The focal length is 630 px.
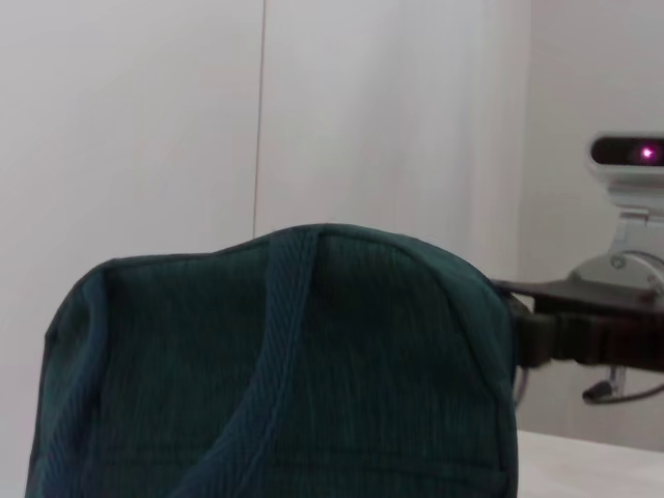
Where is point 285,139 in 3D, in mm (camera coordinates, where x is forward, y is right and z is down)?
(746, -47, -133)

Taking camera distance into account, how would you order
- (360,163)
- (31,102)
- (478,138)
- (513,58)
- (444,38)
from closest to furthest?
(31,102) < (360,163) < (444,38) < (478,138) < (513,58)

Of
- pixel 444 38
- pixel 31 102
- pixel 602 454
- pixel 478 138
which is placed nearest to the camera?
pixel 31 102

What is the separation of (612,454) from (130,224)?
0.634 meters

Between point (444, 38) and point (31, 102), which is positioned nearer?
point (31, 102)

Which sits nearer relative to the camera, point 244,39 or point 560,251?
point 244,39

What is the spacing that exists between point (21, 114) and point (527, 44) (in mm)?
1471

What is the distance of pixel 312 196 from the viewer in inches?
31.56

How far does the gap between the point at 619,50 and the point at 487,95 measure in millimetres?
439

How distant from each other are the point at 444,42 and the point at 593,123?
2.059 feet

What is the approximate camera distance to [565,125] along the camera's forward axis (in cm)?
162.4

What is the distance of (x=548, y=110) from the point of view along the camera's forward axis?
5.416ft

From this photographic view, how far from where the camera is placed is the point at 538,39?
5.498 ft

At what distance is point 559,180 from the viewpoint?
1.624m

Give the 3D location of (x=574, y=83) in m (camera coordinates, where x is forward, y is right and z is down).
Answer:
(1.618, 0.631, -0.428)

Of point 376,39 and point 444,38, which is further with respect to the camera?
point 444,38

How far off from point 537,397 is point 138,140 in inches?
53.67

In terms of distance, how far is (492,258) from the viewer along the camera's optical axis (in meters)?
1.469

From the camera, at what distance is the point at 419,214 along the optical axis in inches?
42.96

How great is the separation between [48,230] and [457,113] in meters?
0.910

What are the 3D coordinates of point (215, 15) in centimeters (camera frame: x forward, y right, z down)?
(63.7, -11.0, -23.7)

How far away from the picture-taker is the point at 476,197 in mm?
1355

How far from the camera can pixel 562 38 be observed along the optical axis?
5.386 ft
